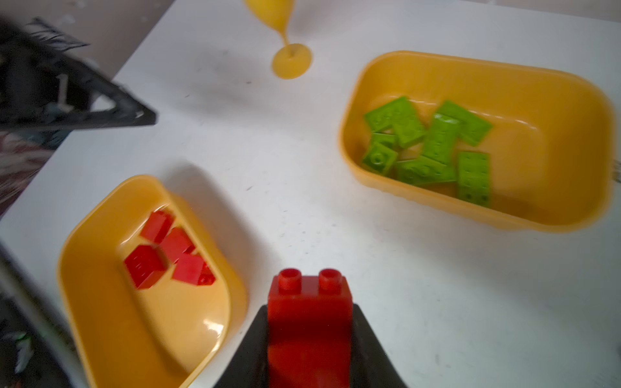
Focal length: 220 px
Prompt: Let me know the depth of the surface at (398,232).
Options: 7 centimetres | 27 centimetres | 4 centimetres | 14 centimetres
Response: 27 centimetres

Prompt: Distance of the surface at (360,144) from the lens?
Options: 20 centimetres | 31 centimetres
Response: 31 centimetres

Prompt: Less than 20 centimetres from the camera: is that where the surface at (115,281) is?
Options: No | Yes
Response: No

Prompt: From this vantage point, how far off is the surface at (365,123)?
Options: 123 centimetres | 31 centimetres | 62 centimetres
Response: 31 centimetres

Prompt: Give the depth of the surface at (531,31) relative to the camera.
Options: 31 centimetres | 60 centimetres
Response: 31 centimetres

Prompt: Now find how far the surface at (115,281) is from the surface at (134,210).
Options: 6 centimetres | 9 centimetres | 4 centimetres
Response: 9 centimetres

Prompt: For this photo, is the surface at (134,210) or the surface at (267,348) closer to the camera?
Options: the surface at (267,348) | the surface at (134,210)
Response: the surface at (267,348)

